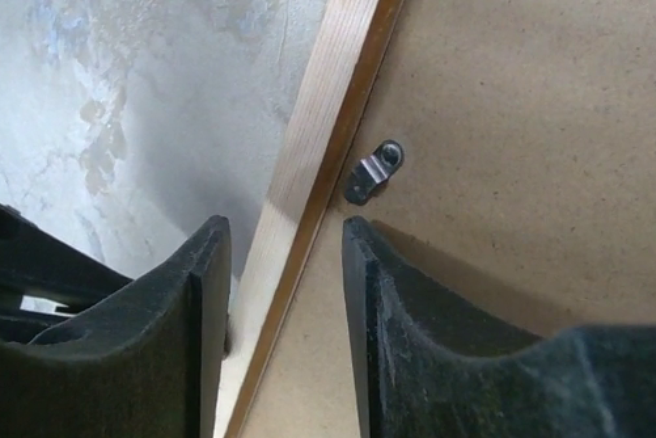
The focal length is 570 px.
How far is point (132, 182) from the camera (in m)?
0.265
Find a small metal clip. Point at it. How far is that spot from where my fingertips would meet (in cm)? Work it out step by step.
Where the fingertips would meet: pixel (286, 228), depth ≈ 15.0 cm
Small metal clip: pixel (376, 167), depth ≈ 14.6 cm
Ahead = object depth - fingertip depth = 14.6 - 15.0 = -0.4 cm
Right of the fingertips ≈ 2.3 cm
Down from the fingertips ≈ -1.6 cm
Straight-line distance = √(ahead² + right² + down²) = √((-0.4)² + 2.3² + (-1.6)²) = 2.8 cm
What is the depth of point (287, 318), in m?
0.177
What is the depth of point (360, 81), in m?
0.140
